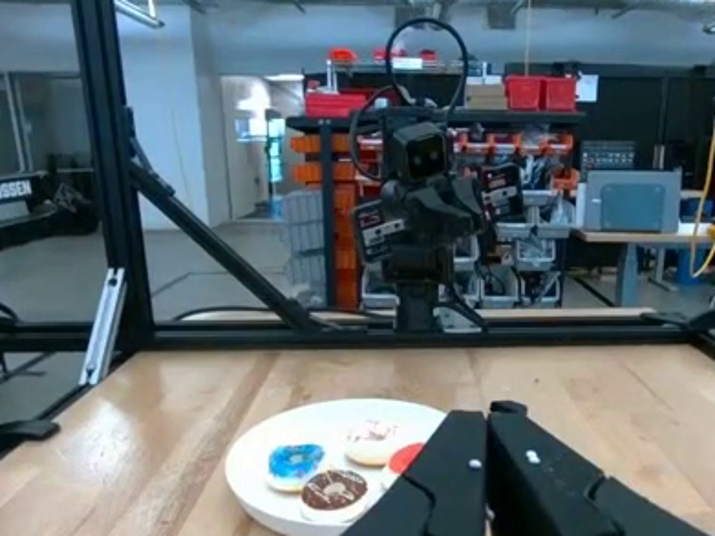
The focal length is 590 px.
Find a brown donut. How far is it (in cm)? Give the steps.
Location: (335, 487)
Opposite edges: (302, 490), (366, 490)
Size in the image = 366 − 302 = 64 px
Real size ≈ 4.5 cm
Distance from the camera = focal length × real size / size in the image = 590 × 4.5 / 64 = 41.5 cm
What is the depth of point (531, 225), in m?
2.046
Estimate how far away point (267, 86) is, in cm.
459.9
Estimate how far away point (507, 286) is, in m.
2.130
